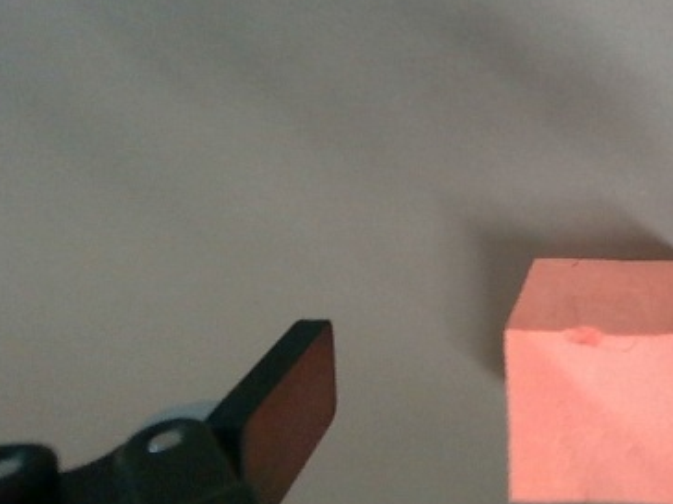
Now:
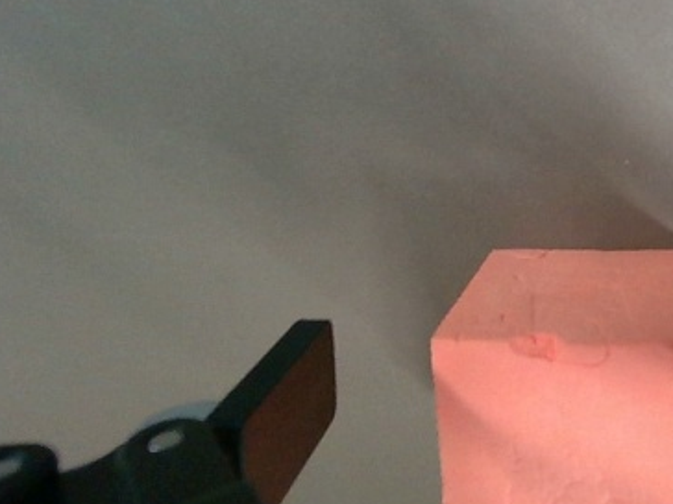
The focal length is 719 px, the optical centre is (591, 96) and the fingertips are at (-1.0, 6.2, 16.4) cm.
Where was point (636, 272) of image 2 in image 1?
[649, 279]
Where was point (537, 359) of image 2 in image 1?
[584, 345]
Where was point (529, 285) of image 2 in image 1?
[569, 287]
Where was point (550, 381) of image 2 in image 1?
[593, 361]
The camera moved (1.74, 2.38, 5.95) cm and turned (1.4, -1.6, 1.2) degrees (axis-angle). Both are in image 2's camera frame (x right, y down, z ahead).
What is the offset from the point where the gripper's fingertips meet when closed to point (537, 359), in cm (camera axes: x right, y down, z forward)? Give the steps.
Same point in image 1: (584, 345)
Lens distortion: small
With the camera's turn undone = (584, 345) rotated by (-1.4, 1.6, -1.2) degrees = (610, 365)
Shift in x = 610 - 537 = 73 px
Pixels from centre = 610 - 591 = 19 px
Depth = (focal length × move right - pixels from centre × move ahead) / shift = (719 × 1.74 - 19 × 5.95) / 73 = (1251.06 - 113.05) / 73 = 1138.01 / 73 = 15.6 cm
Right of the camera = (x - centre x) × depth / focal length = (537 - 591) × 15.6 / 719 = -1.2 cm
Down from the camera = (y - centre y) × depth / focal length = (359 - 96) × 15.6 / 719 = 5.7 cm
Offset = (right, down, depth) - fingertips = (-1.2, 5.7, 15.6) - (-1.0, 6.2, 16.4) = (-0.2, -0.5, -0.8) cm
Would closing now pinch that exact spot? yes
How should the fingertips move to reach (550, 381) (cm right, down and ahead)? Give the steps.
Same point in image 1: (593, 361)
Lens distortion: small
With the camera's turn undone = (593, 361) rotated by (-1.4, 1.6, -1.2) degrees = (619, 381)
Shift in x = 619 - 550 = 69 px
Pixels from centre = 619 - 591 = 28 px
Depth = (focal length × move right - pixels from centre × move ahead) / shift = (719 × 1.74 - 28 × 5.95) / 69 = (1251.06 - 166.6) / 69 = 1084.46 / 69 = 15.7 cm
Right of the camera = (x - centre x) × depth / focal length = (550 - 591) × 15.7 / 719 = -0.9 cm
Down from the camera = (y - centre y) × depth / focal length = (381 - 96) × 15.7 / 719 = 6.2 cm
Offset = (right, down, depth) - fingertips = (-0.9, 6.2, 15.7) - (-1.0, 6.2, 16.4) = (0.1, 0.0, -0.7) cm
Would closing now pinch that exact spot? yes
